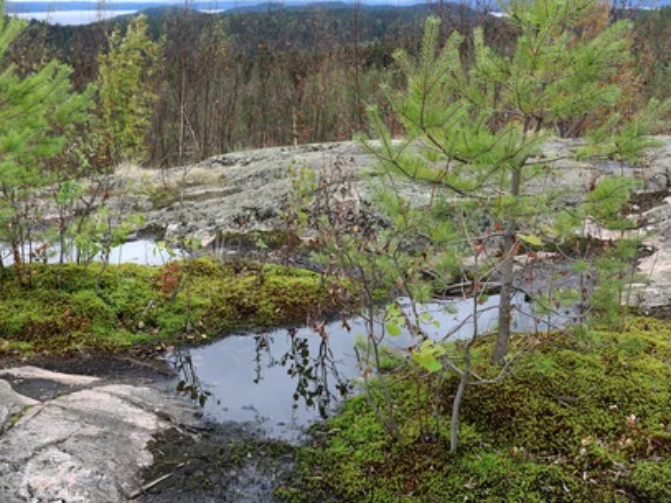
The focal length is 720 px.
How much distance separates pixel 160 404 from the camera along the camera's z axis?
4169mm

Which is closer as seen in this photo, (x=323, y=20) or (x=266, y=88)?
(x=266, y=88)

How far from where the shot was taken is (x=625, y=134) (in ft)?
11.7

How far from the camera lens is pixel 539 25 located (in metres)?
3.48

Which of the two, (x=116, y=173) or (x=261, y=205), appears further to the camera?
(x=116, y=173)

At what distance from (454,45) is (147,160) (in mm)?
13083

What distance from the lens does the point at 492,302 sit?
6043mm

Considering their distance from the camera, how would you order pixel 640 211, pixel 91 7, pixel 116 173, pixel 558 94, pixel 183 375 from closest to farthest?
pixel 558 94, pixel 183 375, pixel 640 211, pixel 116 173, pixel 91 7

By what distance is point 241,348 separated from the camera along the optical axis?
5137 millimetres

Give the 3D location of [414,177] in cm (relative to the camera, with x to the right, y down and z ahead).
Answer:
(38, -35, 344)

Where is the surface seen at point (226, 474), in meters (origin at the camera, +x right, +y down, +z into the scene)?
(-0.53, 1.08, 3.50)

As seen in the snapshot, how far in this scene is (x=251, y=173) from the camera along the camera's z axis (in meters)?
9.52

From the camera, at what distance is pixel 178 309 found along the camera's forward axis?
5589 millimetres

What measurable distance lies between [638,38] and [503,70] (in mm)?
12297

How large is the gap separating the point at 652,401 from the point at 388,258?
161 cm

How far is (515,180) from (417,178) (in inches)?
23.7

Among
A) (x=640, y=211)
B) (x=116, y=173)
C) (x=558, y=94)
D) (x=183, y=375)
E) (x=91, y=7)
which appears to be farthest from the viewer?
(x=91, y=7)

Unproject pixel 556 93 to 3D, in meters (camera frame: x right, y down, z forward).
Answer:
(1.07, -0.77, 3.54)

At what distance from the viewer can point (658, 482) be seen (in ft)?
10.8

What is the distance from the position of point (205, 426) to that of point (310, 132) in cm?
1079

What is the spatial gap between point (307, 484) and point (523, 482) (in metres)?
1.00

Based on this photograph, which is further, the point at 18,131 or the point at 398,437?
the point at 18,131

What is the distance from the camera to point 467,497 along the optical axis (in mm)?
3238
